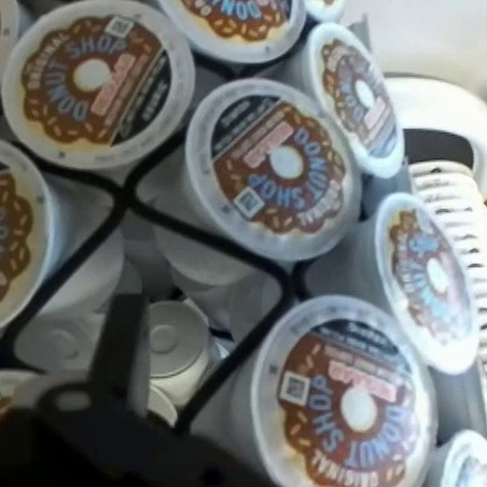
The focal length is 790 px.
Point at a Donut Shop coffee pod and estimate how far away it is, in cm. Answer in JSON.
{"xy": [99, 67], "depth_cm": 19.2}
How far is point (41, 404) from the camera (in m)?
0.114
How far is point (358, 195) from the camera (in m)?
0.197
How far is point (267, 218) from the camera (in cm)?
18.4
